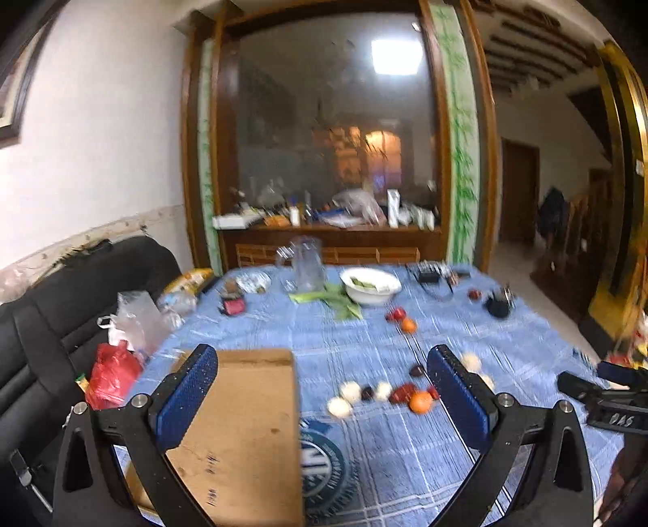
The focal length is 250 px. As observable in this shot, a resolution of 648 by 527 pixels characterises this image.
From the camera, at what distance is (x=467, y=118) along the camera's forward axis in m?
0.952

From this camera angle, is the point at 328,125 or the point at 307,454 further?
the point at 328,125

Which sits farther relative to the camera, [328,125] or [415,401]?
[328,125]

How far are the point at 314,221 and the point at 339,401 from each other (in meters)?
1.030

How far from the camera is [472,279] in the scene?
71.0cm

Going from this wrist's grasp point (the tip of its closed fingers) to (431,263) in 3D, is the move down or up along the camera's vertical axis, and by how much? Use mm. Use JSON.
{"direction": "up", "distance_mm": 68}

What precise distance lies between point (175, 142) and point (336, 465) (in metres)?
2.007

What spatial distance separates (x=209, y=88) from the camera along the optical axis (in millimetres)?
1166

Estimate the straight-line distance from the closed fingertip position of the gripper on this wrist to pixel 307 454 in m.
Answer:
0.224

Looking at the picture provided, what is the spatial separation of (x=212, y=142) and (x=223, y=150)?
0.089 meters

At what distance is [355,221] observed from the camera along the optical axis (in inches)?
45.69

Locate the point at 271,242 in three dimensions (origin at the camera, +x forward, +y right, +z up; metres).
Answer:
(1.269, -0.265, 0.158)

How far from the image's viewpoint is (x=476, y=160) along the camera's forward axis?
102.6 centimetres

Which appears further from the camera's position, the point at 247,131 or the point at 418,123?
the point at 247,131

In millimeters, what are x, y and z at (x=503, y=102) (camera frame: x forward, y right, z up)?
(2754, 3232, 3054)

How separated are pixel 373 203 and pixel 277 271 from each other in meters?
0.605

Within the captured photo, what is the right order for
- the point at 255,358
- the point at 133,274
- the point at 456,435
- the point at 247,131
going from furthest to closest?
1. the point at 247,131
2. the point at 133,274
3. the point at 255,358
4. the point at 456,435

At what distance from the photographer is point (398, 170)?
1173 millimetres

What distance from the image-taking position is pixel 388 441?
26.0cm

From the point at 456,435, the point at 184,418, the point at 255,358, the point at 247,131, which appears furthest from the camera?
the point at 247,131

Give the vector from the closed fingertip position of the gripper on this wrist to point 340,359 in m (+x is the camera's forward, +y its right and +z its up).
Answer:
(0.296, 0.032, -0.119)

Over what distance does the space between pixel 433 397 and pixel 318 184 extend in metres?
1.203

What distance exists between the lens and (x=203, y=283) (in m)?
1.235

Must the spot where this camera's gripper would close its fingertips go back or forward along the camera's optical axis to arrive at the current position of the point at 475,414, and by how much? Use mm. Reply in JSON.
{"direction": "back", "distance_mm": 70}

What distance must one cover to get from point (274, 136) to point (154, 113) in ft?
3.050

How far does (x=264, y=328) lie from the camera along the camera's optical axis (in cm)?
51.8

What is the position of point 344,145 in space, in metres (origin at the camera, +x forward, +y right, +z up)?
(1.185, 0.110, 0.668)
